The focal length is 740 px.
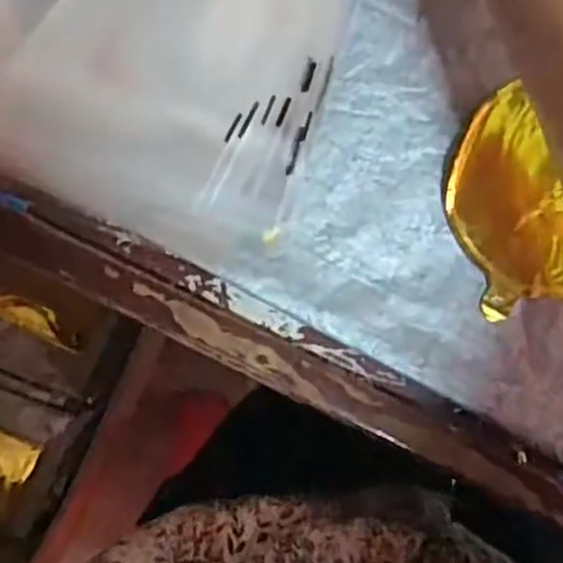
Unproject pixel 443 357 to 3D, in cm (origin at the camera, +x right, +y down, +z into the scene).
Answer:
(7.8, 3.6, 36.3)

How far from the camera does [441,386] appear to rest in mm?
362

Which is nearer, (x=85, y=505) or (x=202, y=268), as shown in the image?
(x=202, y=268)

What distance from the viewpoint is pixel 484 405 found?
363 mm

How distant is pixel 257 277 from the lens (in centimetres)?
35.4

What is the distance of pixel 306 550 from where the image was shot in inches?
14.74

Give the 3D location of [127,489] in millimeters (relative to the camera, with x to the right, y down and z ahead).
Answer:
(-179, 240, 866)

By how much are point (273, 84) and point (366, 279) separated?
0.104 meters

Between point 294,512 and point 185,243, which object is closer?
point 185,243

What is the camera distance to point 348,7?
36.0 cm

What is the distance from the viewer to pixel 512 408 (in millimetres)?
364

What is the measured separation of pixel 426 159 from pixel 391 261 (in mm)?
54

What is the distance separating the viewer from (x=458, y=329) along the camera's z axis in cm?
36.7

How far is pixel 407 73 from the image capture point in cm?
36.7

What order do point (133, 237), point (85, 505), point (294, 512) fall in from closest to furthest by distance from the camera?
point (133, 237), point (294, 512), point (85, 505)

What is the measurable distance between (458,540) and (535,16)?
33.9 centimetres

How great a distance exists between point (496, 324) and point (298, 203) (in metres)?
0.115

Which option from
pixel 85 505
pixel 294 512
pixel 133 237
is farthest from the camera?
pixel 85 505

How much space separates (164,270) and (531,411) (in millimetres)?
189

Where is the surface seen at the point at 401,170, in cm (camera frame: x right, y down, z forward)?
(5.9, -5.5, 36.7)

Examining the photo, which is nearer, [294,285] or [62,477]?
[294,285]

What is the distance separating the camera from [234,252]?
1.158ft

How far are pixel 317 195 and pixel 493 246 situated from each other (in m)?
0.092
